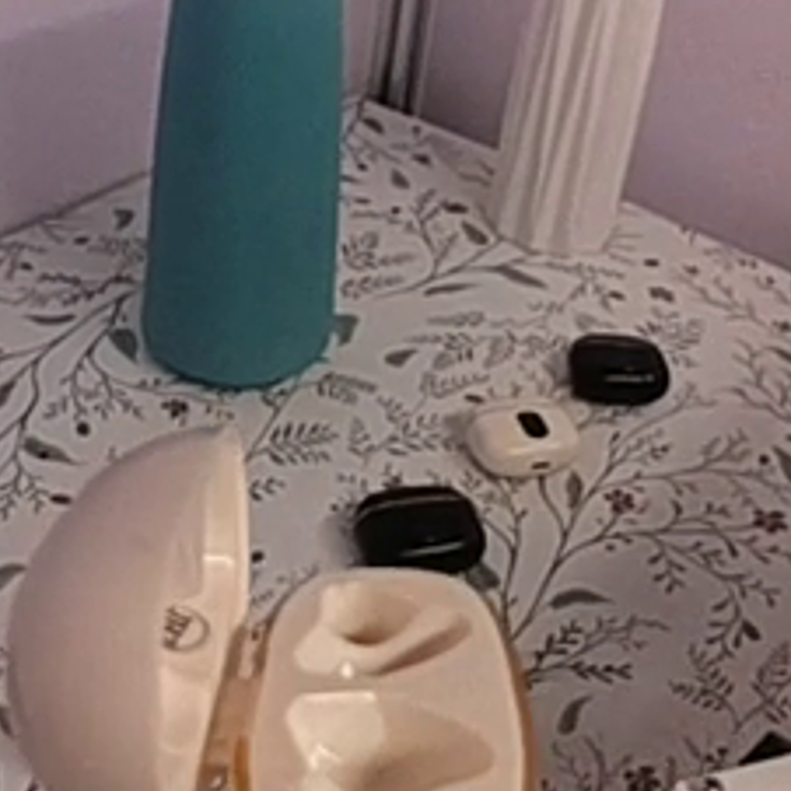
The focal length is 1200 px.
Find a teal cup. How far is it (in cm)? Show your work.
Pixel: (239, 271)
Edges: (154, 147), (339, 160)
Span in the image = sqrt((339 - 154)**2 + (160 - 147)**2) = 185 px
Actual span ~ 8.5 cm
Depth = focal length * actual span / span in the image = 1200 * 8.5 / 185 = 55.1 cm
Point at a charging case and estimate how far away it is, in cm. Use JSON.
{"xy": [365, 733], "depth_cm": 8.1}
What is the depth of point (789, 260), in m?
0.827
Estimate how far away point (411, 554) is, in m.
0.480
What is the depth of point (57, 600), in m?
0.077
